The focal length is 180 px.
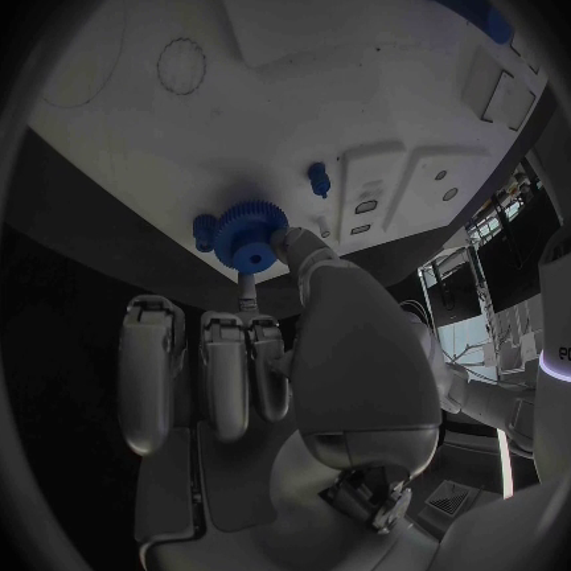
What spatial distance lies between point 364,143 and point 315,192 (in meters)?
0.048

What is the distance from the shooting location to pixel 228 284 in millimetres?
276

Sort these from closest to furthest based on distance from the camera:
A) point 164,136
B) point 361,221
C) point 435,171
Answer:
1. point 164,136
2. point 435,171
3. point 361,221

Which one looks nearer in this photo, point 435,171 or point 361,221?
point 435,171

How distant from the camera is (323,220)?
17.6 centimetres

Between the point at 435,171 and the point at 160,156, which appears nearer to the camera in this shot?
the point at 160,156

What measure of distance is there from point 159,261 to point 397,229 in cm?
31.1

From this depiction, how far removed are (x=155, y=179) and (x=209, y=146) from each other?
0.042m

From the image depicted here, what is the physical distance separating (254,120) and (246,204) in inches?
2.01

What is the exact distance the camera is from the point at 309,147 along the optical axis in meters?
0.106

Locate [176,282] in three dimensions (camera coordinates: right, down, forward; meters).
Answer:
(-0.155, -0.005, 0.225)

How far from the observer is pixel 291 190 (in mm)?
138

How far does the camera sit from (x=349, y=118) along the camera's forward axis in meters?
0.089

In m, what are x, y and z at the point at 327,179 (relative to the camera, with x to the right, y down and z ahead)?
(0.030, -0.062, 0.118)

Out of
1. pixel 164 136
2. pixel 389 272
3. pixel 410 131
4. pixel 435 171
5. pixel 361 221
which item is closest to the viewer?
pixel 164 136

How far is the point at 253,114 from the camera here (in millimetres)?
80

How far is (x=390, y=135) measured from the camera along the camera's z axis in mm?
100

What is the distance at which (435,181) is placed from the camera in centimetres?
13.3

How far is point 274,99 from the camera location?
7.5cm

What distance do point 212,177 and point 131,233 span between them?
0.095 m

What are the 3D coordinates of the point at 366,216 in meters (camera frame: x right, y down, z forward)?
(0.087, -0.060, 0.174)

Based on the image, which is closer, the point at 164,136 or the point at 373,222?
the point at 164,136

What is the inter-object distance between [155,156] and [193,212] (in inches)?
2.02
